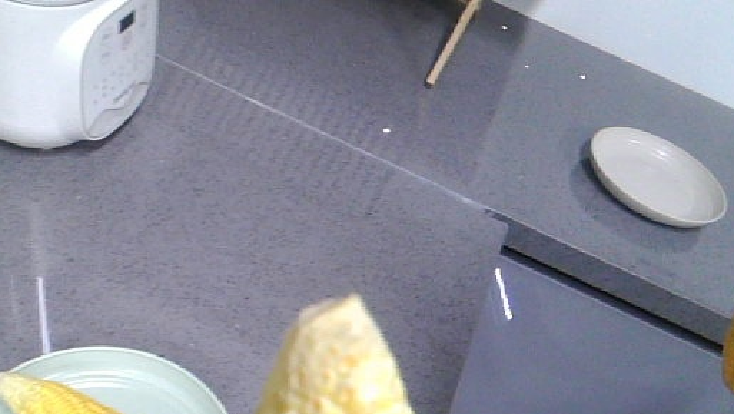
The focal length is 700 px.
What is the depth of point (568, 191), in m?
0.91
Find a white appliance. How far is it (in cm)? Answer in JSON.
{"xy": [29, 72], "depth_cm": 60.6}
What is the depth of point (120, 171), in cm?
71.5
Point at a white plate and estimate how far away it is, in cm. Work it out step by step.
Location: (648, 172)
Endpoints: (591, 141), (722, 216)
Span in the image = sqrt((722 - 591)^2 + (216 - 141)^2) = 151 px
Actual span: about 19.2 cm
Depth = focal length * actual span / span in the image = 700 * 19.2 / 151 = 89.0 cm
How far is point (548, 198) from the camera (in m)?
0.89
